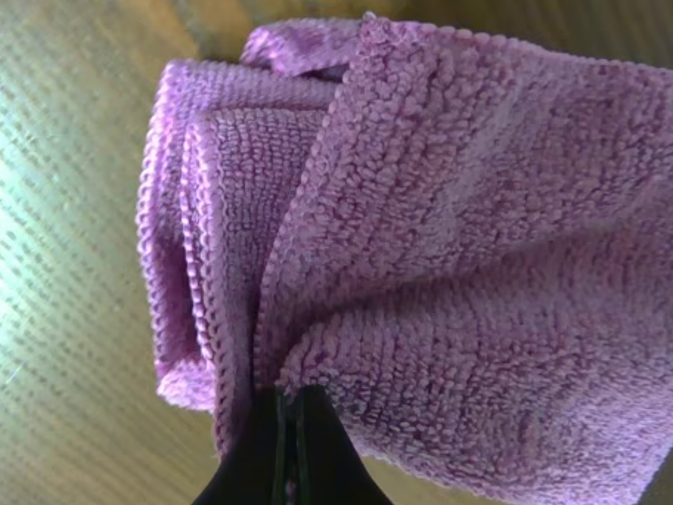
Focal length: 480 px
depth reading for pixel (313,386):
9.2 centimetres
3D dist pixel (49,58) to pixel (19,12):
1.1 centimetres
Euclidean pixel (145,64)–pixel (313,386):
8.5 centimetres
depth reading for pixel (145,64):
11.2 centimetres
depth of pixel (160,418):
14.3 centimetres
Euclidean distance pixel (372,397) to pixel (160,418):
8.4 centimetres
